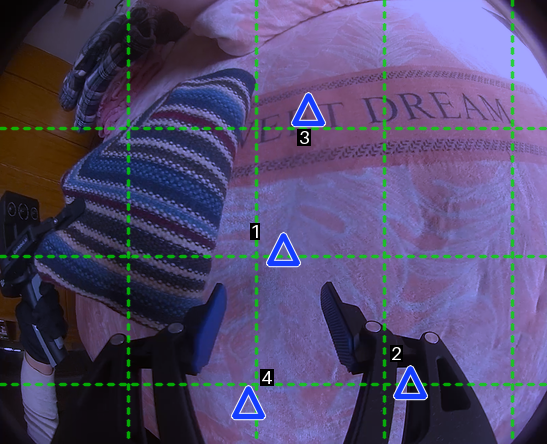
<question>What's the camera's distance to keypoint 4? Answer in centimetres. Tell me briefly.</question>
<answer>The z-distance from the camera to keypoint 4 is 17.3 cm.</answer>
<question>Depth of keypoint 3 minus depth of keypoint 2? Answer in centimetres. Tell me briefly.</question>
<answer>Subtracting the depth of keypoint 2 from that of keypoint 3 gives 15.2 cm.</answer>
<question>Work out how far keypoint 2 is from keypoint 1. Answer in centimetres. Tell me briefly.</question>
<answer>The real-world distance between keypoint 2 and keypoint 1 is approximately 15.0 cm.</answer>
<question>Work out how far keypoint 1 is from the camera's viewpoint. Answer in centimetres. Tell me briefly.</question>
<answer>The range from the camera to keypoint 1 is 18.9 cm.</answer>
